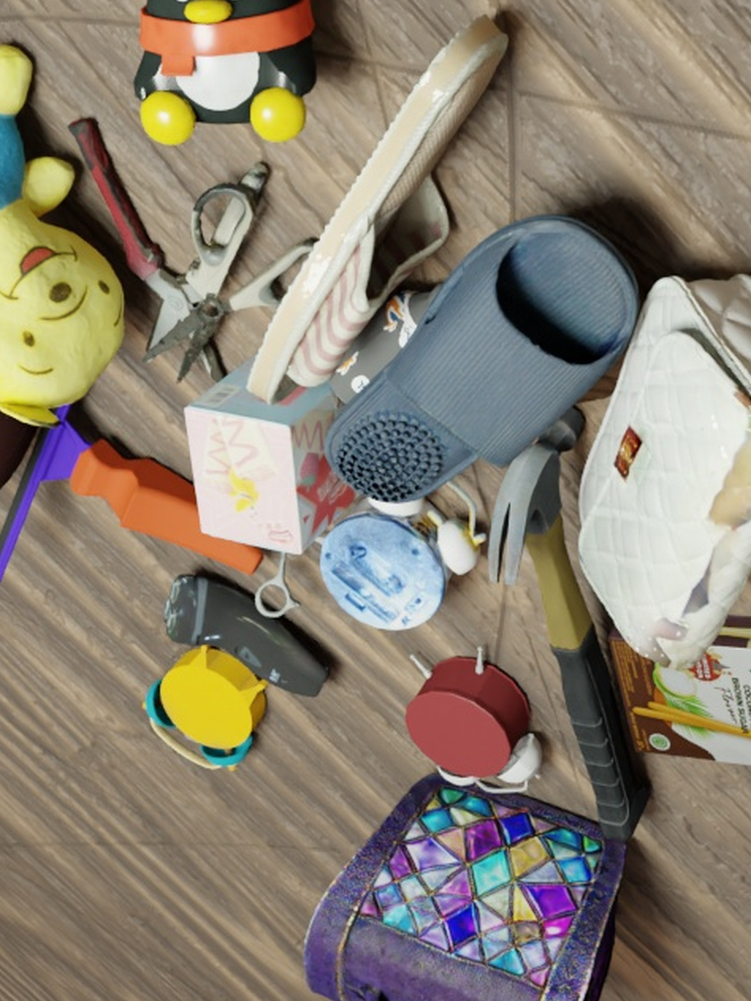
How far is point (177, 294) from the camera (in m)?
0.928
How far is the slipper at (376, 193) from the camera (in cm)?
80.6
